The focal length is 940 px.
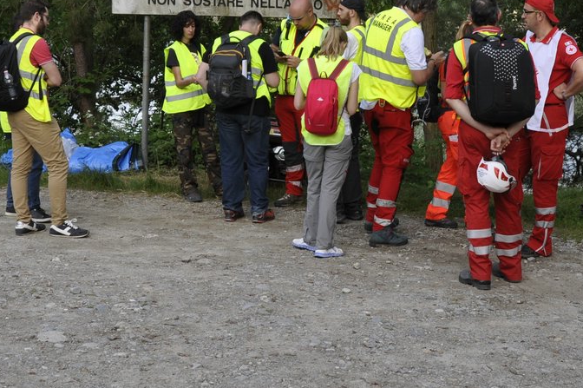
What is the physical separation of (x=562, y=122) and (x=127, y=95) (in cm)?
749

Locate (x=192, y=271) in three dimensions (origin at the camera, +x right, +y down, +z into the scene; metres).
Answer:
(-0.67, 0.51, 6.47)

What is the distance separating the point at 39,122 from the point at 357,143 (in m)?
2.60

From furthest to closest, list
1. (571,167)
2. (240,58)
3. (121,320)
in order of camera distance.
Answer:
(571,167)
(240,58)
(121,320)

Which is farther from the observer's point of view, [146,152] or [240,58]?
[146,152]

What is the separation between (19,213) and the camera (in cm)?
749

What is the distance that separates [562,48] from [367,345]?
296cm

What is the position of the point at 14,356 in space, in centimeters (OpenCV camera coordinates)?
(-137, 79, 479)

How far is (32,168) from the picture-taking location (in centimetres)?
756

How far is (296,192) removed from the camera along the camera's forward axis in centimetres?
905

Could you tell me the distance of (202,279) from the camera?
20.6ft

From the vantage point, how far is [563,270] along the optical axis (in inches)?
264

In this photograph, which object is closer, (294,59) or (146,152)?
(294,59)

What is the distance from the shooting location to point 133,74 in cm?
1282

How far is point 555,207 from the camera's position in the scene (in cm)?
734

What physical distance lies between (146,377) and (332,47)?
3.16 metres

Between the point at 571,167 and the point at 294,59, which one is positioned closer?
the point at 294,59

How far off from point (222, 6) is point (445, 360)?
604 centimetres

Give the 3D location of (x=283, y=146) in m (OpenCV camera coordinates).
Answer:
(-0.08, -0.47, 9.10)

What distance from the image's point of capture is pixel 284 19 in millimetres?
9485

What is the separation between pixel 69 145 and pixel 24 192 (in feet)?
8.63

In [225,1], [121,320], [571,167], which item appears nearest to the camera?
[121,320]

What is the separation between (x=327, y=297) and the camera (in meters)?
5.92
